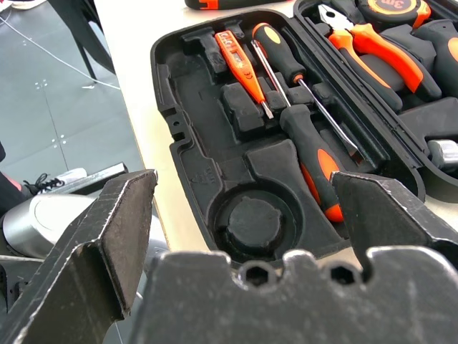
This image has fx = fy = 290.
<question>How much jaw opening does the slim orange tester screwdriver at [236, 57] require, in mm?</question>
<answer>Around 15 mm.</answer>
